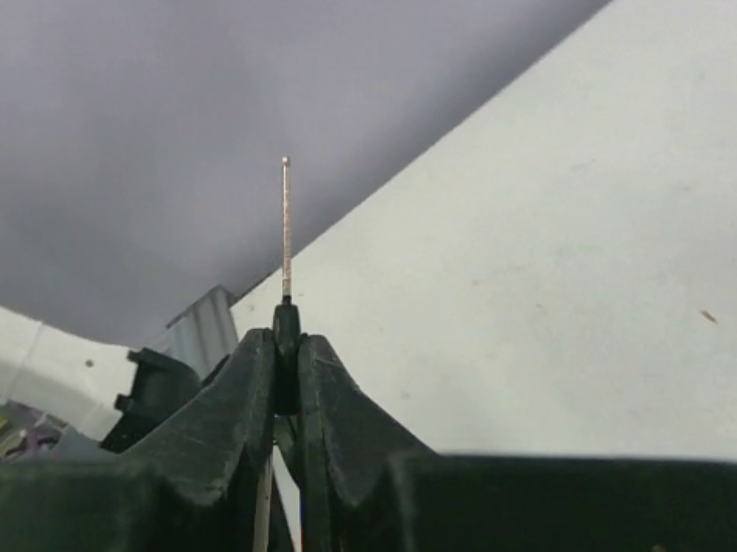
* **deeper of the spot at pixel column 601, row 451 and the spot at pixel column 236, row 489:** the spot at pixel column 601, row 451
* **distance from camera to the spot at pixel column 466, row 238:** 661 millimetres
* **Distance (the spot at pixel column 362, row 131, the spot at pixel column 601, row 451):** 471 millimetres
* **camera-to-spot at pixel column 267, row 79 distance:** 726 millimetres
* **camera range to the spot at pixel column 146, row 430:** 524 millimetres
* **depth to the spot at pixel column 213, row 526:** 56 millimetres
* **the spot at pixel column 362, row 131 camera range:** 796 millimetres
